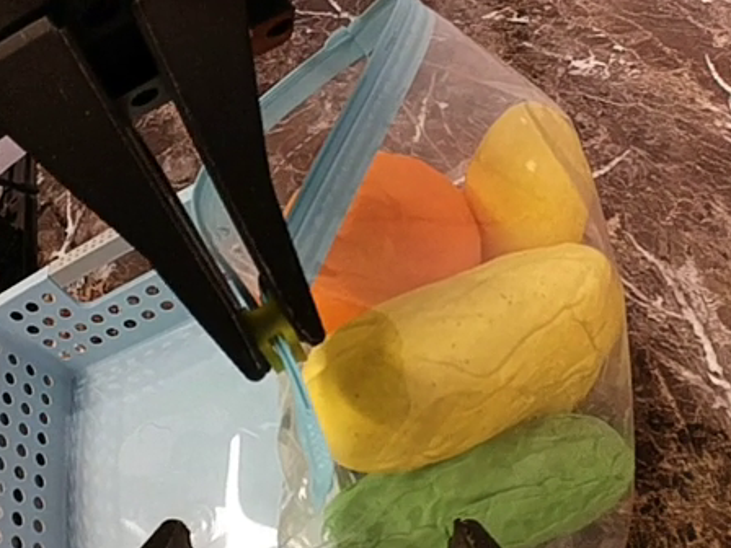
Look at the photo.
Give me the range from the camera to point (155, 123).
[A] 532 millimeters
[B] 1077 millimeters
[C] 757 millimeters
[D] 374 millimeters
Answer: [A] 532 millimeters
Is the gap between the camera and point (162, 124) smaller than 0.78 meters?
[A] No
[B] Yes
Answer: [B] Yes
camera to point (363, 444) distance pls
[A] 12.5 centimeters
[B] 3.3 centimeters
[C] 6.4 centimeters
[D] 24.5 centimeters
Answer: [A] 12.5 centimeters
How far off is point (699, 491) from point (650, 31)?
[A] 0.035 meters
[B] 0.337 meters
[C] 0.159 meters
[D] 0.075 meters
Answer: [B] 0.337 meters
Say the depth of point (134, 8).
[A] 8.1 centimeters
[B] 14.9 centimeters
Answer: [A] 8.1 centimeters
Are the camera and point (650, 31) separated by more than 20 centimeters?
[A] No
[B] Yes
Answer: [B] Yes
